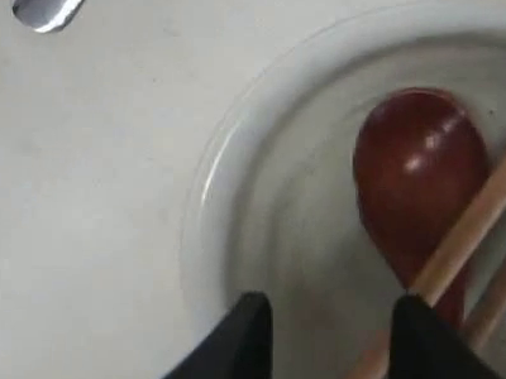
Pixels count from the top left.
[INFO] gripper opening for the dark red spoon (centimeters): 3.8
